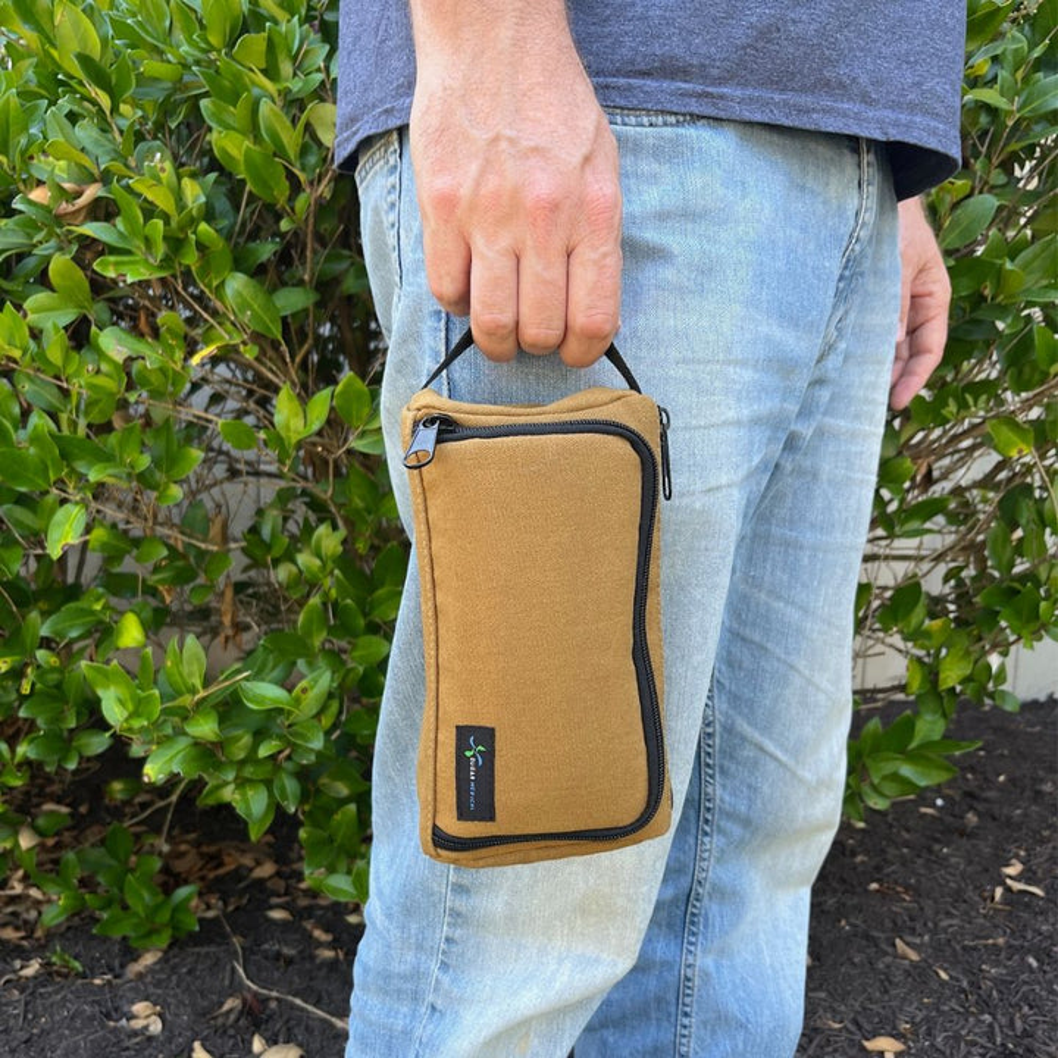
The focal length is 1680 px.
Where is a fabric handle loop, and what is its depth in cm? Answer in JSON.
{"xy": [469, 343], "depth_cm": 75.3}
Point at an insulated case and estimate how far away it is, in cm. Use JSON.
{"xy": [540, 623], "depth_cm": 73.3}
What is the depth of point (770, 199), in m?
0.777
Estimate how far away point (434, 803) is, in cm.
74.8
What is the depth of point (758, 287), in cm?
77.8
